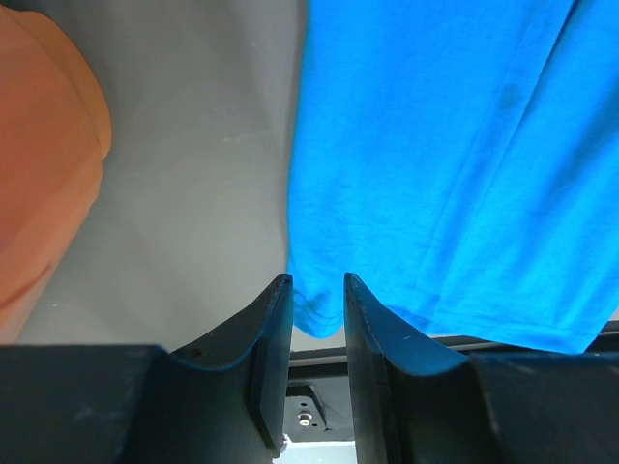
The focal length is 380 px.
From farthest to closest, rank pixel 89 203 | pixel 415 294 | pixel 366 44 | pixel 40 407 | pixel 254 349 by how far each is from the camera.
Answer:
1. pixel 415 294
2. pixel 89 203
3. pixel 366 44
4. pixel 254 349
5. pixel 40 407

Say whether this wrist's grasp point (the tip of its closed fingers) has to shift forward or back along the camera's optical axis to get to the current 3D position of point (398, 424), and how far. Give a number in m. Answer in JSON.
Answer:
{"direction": "back", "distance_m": 0.093}

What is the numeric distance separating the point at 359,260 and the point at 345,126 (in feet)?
0.28

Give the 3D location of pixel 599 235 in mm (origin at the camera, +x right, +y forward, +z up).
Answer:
(159, 208, -2)

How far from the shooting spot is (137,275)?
0.859ft

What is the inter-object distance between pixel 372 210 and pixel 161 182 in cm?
12.0

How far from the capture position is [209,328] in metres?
0.29

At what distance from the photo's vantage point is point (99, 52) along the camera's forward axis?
16.9 cm

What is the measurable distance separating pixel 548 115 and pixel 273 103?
0.415ft

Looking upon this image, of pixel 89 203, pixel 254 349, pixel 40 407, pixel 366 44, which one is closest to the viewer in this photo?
pixel 40 407

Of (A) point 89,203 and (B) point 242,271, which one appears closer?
(A) point 89,203

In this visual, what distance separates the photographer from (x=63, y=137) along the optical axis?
0.475 feet

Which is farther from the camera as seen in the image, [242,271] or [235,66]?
[242,271]

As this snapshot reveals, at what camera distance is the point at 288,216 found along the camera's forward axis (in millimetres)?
210

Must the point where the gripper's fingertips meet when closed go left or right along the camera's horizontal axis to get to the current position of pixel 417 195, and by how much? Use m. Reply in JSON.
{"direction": "right", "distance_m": 0.054}

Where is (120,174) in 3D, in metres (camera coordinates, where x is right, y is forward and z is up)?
(-0.109, 0.210, 0.033)

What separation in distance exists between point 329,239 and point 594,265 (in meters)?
0.16

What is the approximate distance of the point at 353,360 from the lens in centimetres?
10.8

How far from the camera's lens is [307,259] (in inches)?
8.98

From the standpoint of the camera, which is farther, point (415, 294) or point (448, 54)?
point (415, 294)

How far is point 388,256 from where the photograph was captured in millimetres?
230

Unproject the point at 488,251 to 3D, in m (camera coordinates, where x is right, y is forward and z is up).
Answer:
(0.103, 0.222, -0.011)

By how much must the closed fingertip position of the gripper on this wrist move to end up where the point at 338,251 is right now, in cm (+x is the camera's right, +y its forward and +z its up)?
(1.3, 7.8, 0.8)

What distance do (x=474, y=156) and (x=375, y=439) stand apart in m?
0.16

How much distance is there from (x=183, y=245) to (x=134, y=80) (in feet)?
0.34

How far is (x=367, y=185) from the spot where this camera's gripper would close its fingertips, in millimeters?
73

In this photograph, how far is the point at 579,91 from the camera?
0.16 m
